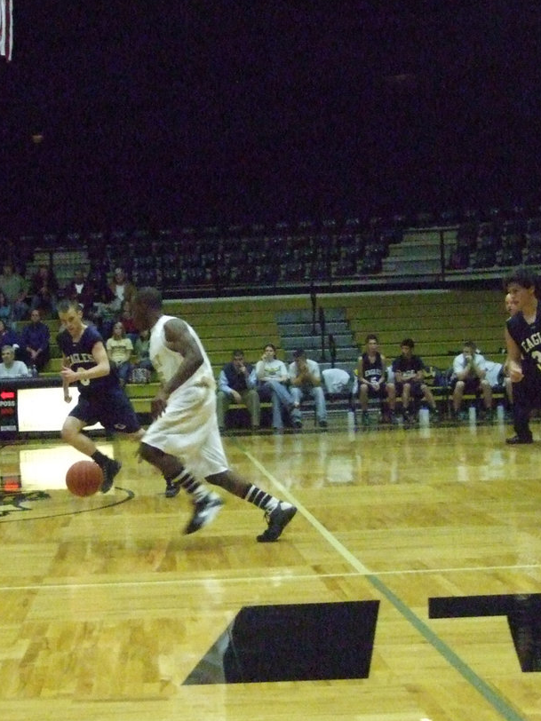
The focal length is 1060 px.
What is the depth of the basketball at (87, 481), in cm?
678.5
